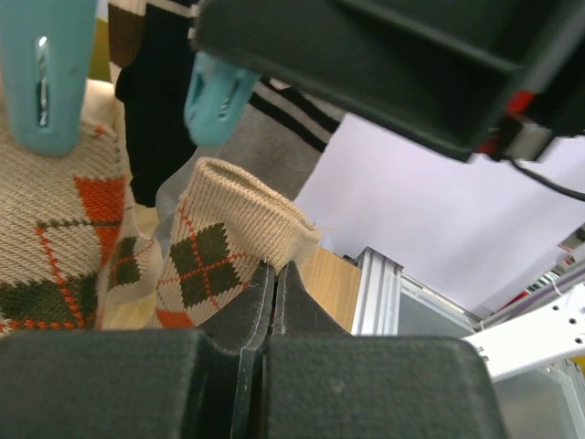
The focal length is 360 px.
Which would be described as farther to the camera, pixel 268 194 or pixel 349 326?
pixel 349 326

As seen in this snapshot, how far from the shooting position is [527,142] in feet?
0.306

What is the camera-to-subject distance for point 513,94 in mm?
86

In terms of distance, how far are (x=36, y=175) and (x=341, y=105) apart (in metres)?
0.085

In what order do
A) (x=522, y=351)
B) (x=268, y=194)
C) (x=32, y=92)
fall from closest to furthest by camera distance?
(x=32, y=92) → (x=268, y=194) → (x=522, y=351)

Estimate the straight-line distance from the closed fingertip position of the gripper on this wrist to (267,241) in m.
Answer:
0.024

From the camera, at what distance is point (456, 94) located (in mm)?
97

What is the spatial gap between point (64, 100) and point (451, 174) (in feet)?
2.037

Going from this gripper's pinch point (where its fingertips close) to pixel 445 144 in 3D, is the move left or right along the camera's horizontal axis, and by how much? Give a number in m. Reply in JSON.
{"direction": "right", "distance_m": 0.047}

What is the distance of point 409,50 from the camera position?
0.093 meters

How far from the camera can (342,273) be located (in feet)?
2.179

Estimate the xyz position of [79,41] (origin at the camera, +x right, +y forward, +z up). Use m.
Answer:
(-0.041, 0.067, 0.035)

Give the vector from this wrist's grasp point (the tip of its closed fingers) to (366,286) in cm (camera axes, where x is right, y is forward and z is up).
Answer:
(14.0, 52.2, -9.9)

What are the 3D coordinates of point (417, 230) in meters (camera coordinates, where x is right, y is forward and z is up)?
(0.236, 0.689, -0.014)

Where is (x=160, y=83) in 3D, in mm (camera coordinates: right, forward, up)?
(-138, 365, 144)

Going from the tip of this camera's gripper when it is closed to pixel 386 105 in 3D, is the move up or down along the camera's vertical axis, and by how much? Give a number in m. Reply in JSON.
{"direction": "up", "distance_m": 0.052}

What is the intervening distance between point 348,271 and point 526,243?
0.334 metres

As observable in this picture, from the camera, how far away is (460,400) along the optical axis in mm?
30

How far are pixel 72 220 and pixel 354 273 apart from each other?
606 mm

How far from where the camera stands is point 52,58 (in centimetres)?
6.7

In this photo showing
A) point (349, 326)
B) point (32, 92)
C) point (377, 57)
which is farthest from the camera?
point (349, 326)

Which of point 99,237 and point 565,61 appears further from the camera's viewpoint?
point 99,237

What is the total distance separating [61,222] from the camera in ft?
0.346

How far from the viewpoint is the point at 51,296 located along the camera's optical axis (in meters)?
0.111

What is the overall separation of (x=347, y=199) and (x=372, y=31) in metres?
0.593

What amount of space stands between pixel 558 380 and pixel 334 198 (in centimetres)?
64.0
